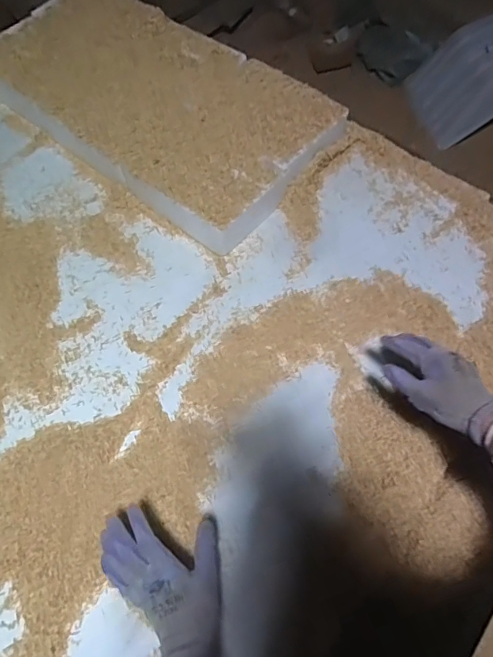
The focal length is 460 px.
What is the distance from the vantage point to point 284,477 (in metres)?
0.63

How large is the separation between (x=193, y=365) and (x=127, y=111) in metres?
0.50

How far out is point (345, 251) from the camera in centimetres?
80.7

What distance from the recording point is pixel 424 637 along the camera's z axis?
22.73 inches

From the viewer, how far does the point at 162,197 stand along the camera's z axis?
0.77m

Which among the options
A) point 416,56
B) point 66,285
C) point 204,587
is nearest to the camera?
point 204,587

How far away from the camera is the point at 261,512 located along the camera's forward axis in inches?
24.08

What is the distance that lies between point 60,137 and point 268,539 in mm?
803

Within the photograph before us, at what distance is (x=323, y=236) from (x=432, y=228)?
20.0cm

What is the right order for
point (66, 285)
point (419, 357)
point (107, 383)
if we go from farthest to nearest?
point (66, 285), point (107, 383), point (419, 357)

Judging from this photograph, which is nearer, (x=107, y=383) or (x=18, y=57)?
(x=107, y=383)

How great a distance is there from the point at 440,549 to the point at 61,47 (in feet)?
3.67

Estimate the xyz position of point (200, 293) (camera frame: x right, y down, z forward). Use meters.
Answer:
(-0.078, -0.058, 0.760)

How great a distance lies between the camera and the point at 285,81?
88.2 centimetres

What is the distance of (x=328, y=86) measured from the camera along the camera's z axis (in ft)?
7.17

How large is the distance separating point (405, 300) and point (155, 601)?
56.4cm

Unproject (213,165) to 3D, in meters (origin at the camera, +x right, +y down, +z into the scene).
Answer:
(-0.058, -0.281, 0.799)

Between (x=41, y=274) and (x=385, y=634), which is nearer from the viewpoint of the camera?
(x=385, y=634)

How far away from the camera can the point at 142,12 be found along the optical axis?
98.1 centimetres

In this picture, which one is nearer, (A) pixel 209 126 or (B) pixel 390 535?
(B) pixel 390 535

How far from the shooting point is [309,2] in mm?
2264

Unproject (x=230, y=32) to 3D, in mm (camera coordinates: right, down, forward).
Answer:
(-86, -1467, 2322)

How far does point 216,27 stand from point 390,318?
7.247 ft
